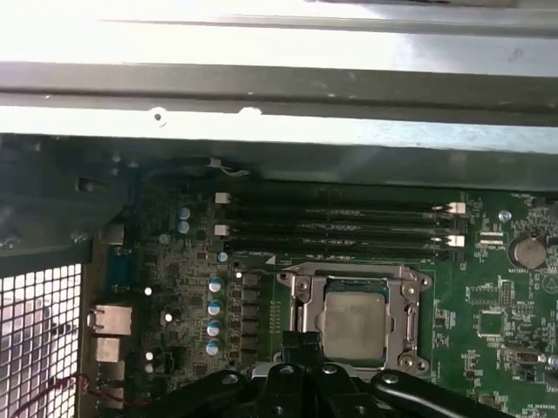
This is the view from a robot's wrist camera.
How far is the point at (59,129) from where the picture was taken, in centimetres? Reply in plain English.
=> The point at (59,129) is at a depth of 8.7 centimetres.
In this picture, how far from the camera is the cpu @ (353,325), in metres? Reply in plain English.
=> The cpu @ (353,325) appears at a camera distance of 0.221 metres.
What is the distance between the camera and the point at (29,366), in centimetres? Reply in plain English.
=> The distance from the camera to the point at (29,366) is 16.0 centimetres.
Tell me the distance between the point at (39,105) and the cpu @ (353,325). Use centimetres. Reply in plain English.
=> The straight-line distance between the point at (39,105) and the cpu @ (353,325) is 20.0 centimetres.
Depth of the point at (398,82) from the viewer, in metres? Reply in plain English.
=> From the lens, the point at (398,82) is about 0.083 metres away.
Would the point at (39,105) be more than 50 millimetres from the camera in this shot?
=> yep
